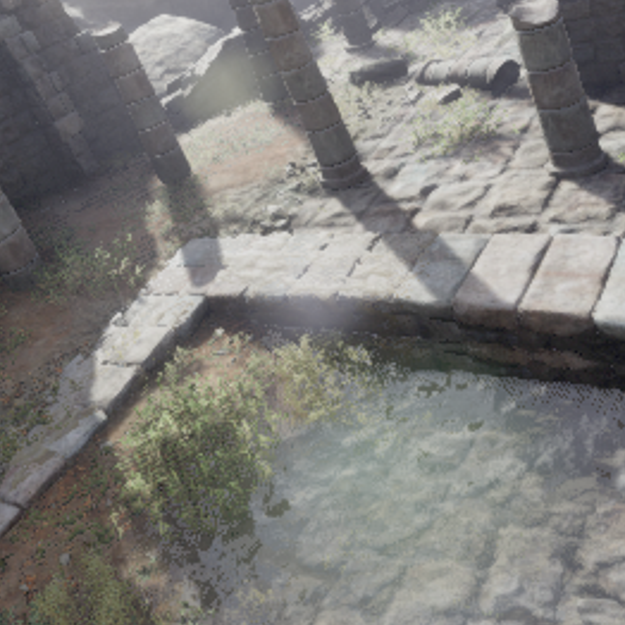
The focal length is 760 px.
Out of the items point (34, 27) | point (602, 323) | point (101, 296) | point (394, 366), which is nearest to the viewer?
point (602, 323)

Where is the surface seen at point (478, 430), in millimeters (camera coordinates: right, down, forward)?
(1424, 955, 7087)

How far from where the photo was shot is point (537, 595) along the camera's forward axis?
18.8 feet

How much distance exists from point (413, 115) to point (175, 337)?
624 cm

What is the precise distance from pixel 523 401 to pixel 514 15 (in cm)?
437

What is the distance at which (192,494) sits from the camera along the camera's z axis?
24.1ft

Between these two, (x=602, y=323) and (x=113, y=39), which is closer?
(x=602, y=323)

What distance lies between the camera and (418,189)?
34.7 ft

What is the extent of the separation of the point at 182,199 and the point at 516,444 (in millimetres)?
7555

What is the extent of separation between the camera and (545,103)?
353 inches

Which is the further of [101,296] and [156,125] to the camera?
[156,125]

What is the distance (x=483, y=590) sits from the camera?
590cm

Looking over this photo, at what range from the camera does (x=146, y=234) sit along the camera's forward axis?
11.6m

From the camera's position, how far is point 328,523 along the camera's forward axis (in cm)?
687

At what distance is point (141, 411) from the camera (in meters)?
7.90

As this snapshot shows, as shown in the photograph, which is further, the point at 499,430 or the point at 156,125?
the point at 156,125

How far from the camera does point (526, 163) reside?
1013 cm

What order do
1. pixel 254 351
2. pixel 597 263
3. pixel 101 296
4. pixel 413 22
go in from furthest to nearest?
pixel 413 22 > pixel 101 296 > pixel 254 351 > pixel 597 263

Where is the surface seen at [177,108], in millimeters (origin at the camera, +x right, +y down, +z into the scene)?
(-3096, -4709, 16709)

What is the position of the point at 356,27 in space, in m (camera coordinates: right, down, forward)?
(1.06, -6.98, 17.72)

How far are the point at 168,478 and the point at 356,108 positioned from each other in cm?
834

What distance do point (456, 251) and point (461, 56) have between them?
7.94 m

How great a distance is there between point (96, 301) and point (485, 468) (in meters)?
6.03
